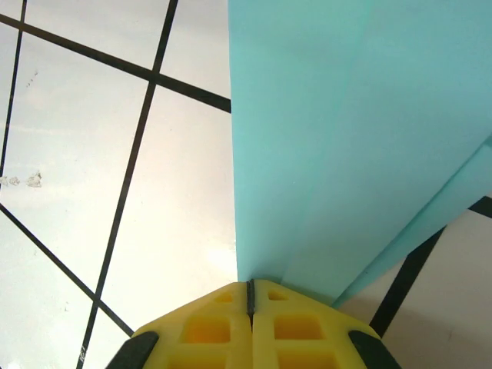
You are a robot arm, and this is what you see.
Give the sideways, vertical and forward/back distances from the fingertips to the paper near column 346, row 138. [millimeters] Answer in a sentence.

Move the gripper 23 mm to the right, 49 mm up and 5 mm forward.

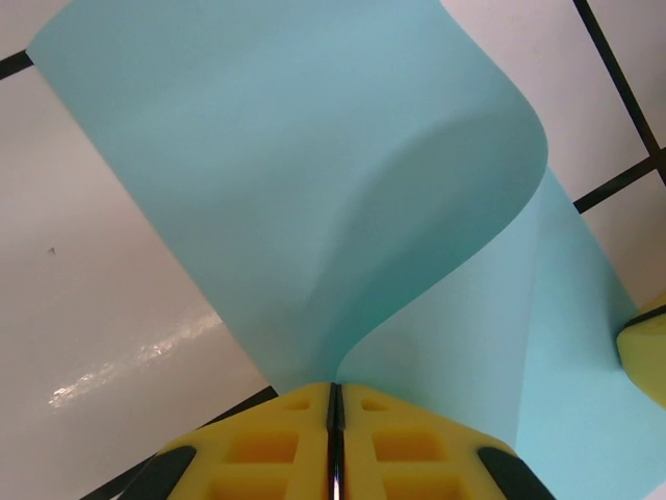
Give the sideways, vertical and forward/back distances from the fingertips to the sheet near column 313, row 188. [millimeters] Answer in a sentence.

Move the gripper 6 mm to the left, 40 mm up and 35 mm forward.

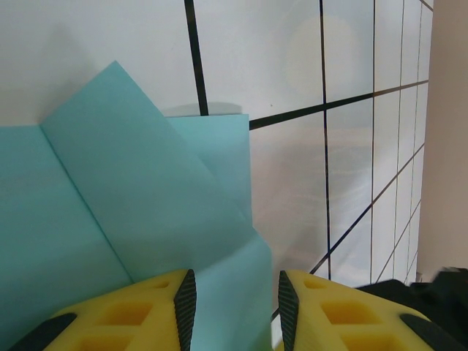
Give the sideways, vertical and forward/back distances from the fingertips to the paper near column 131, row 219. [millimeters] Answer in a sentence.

Move the gripper 30 mm to the left, 26 mm up and 2 mm back.

